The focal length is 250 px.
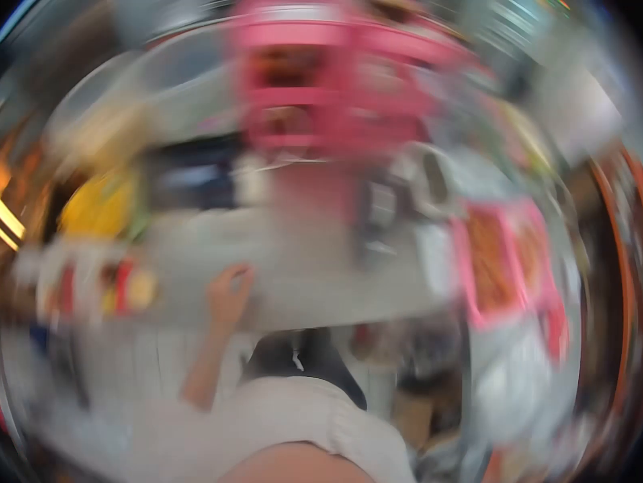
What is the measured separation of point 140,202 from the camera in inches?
18.43

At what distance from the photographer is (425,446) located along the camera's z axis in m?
0.709

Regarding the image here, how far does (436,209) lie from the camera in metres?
0.451

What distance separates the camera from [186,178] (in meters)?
0.497

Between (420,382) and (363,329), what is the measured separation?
418 mm

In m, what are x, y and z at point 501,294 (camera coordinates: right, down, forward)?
(0.440, 0.123, 0.473)

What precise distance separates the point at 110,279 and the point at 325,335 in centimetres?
101.8

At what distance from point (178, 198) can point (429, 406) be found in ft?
3.630

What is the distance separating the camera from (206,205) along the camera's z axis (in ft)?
1.656

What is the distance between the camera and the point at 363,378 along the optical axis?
3.777 ft

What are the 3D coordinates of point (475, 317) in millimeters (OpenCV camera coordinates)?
(346, 163, 454)

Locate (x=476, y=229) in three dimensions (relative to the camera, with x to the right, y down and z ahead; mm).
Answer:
(364, -31, 499)

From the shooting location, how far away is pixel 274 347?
44.52 inches

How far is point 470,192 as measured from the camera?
49.4cm

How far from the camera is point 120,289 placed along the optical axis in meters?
0.382
